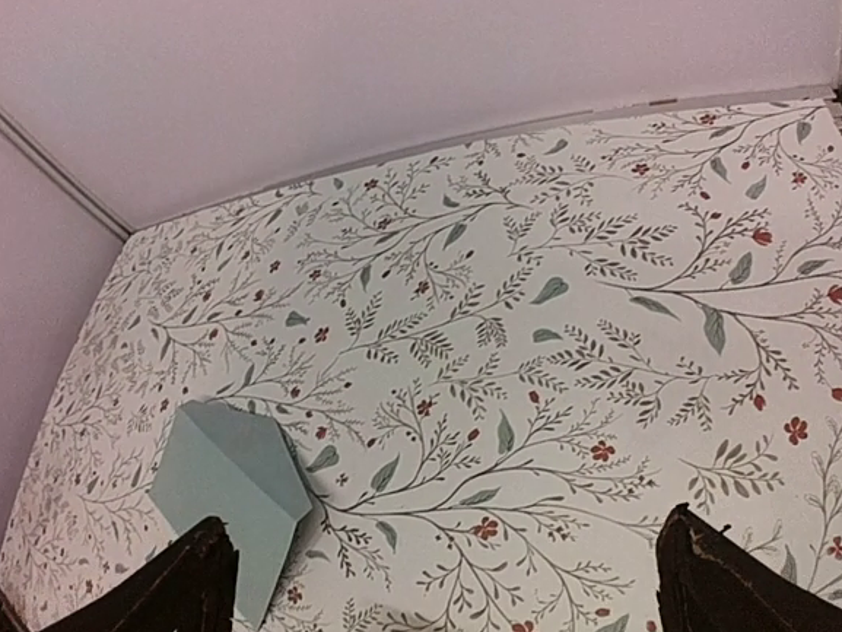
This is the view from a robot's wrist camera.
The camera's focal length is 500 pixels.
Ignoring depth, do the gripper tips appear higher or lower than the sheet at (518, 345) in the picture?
lower

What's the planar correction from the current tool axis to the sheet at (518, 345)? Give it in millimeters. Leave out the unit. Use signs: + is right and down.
(60, 104)

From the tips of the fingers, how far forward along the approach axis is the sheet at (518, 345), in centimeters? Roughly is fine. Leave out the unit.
25

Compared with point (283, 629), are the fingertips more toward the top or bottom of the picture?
top

